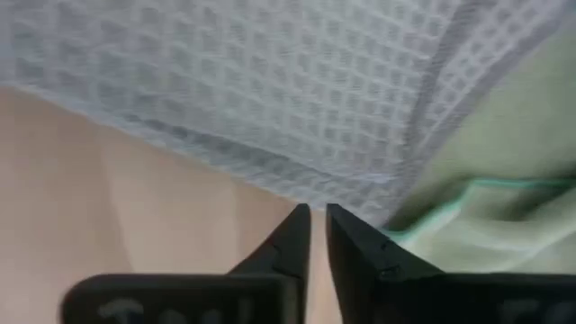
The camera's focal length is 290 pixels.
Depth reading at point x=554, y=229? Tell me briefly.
Somewhere near 159 mm.

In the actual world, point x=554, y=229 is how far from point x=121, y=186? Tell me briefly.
Roughly 217 mm in a straight line.

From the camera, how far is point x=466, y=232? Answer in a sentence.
Point x=466, y=232 sits about 160 mm away.

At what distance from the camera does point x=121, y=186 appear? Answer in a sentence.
It's 103 mm away.

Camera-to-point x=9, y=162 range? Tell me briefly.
About 88 mm from the camera.

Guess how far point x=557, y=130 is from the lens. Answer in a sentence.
The depth is 174 mm.

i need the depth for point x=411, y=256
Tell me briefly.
Close to 65 mm.

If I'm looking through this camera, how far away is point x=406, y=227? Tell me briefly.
Roughly 151 mm.

